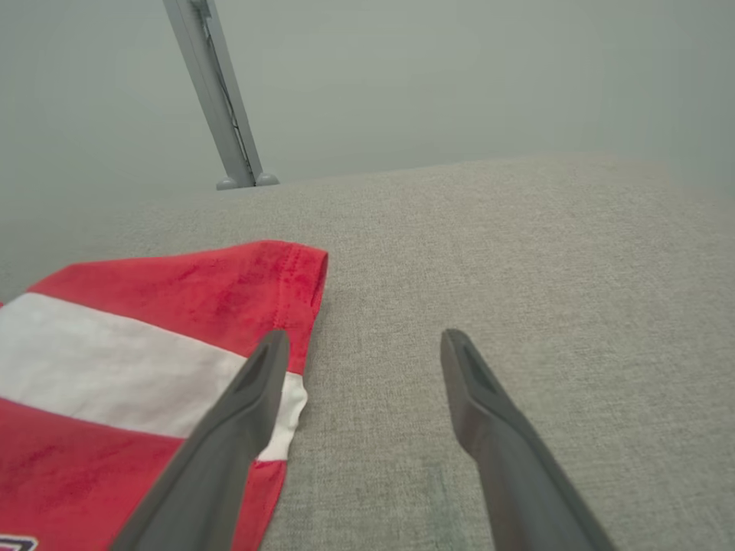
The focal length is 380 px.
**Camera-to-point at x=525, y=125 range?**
Approx. 645 millimetres

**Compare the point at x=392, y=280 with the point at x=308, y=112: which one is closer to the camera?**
The point at x=392, y=280

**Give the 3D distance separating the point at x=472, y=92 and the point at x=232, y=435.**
Approx. 649 millimetres

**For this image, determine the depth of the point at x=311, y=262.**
Approx. 185 millimetres

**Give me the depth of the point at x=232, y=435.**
Approx. 70 millimetres

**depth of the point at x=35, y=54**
Approx. 536 millimetres

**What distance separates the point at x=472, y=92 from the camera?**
Approx. 608 millimetres

